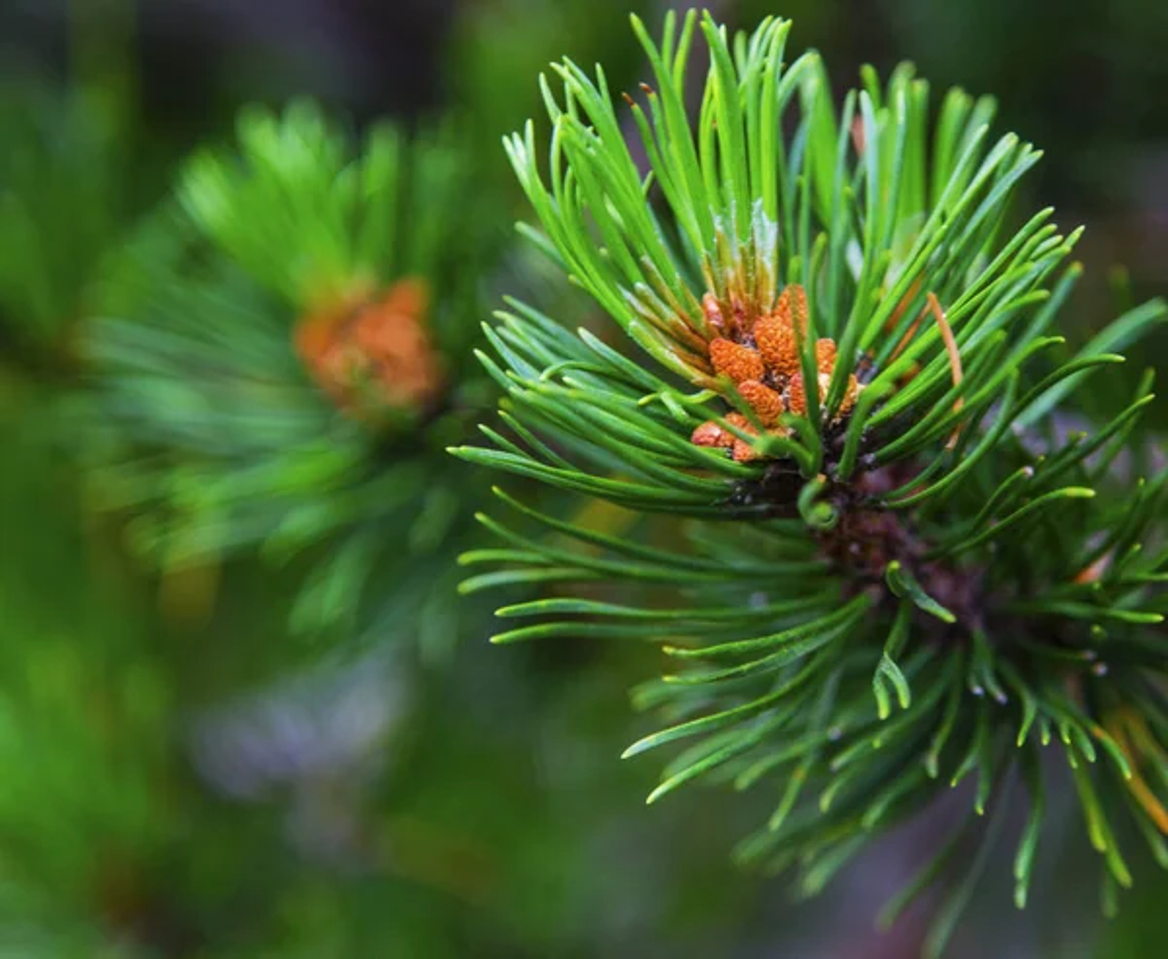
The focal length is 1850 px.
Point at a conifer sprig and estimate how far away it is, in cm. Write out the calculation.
Position in the image: (304, 368)
Opposite edges: (304, 104), (304, 629)
Apparent span = 629 - 104 = 525 px
True span ≈ 9.0 cm
Depth = focal length * true span / apparent span = 1850 * 9.0 / 525 = 31.7 cm
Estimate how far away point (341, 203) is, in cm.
31.1
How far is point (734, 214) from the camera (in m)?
0.229
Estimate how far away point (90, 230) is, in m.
0.377
